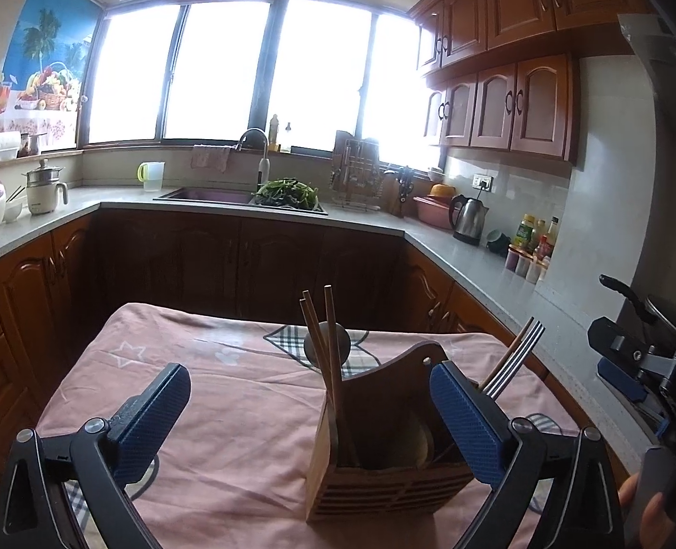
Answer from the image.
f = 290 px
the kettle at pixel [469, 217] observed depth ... 135 cm.
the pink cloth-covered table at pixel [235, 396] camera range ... 34 cm.
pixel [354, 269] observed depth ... 133 cm.
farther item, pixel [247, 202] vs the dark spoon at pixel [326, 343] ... Pixel [247, 202].
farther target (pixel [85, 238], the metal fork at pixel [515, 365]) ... Pixel [85, 238].
